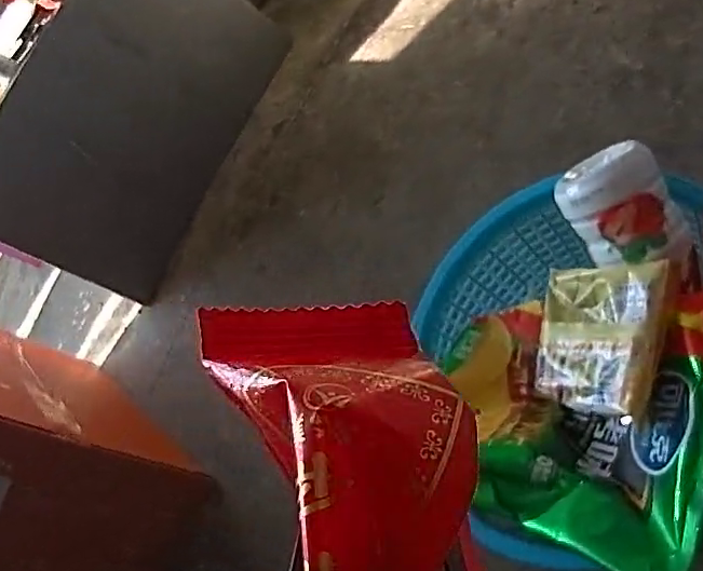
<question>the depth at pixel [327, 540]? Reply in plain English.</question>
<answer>From where the picture was taken, pixel [327, 540] is about 87 mm away.</answer>
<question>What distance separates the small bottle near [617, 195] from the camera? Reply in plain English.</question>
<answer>The image puts the small bottle near [617, 195] at a depth of 346 mm.</answer>
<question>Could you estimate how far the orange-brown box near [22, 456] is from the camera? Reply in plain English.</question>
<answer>The camera sees the orange-brown box near [22, 456] at a depth of 638 mm.</answer>
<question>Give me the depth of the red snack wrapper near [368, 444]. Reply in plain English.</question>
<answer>The red snack wrapper near [368, 444] lies at roughly 96 mm from the camera.</answer>
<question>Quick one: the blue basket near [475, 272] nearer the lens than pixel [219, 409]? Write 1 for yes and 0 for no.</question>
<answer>1</answer>
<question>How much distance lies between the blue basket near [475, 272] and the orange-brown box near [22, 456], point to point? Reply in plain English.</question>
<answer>The Euclidean distance from the blue basket near [475, 272] to the orange-brown box near [22, 456] measures 511 mm.</answer>
